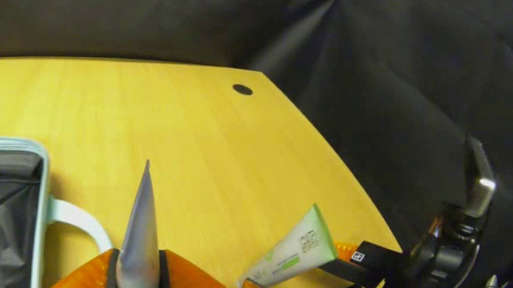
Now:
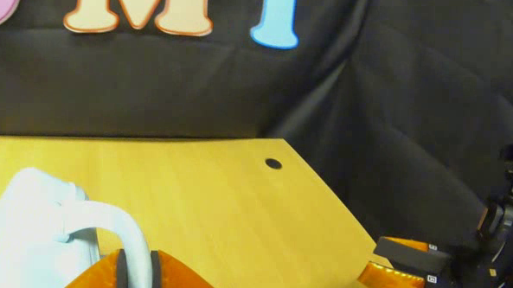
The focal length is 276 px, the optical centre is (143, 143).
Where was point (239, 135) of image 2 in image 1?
[206, 62]
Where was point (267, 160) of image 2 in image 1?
[235, 85]
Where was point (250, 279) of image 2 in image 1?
[164, 212]
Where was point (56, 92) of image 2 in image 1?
[3, 13]
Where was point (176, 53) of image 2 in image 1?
out of view
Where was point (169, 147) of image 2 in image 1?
[118, 69]
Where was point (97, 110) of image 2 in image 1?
[43, 29]
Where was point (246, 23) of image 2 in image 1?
out of view
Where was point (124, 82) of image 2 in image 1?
out of view
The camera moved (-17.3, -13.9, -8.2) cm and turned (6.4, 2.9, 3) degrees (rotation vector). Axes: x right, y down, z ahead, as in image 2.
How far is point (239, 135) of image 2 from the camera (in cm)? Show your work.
In image 1: (206, 62)
Lens distortion: too large to triangulate
Depth ≈ 84.4 cm
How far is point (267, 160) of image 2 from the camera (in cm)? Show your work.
In image 1: (235, 85)
Lens distortion: too large to triangulate
Depth ≈ 74.7 cm
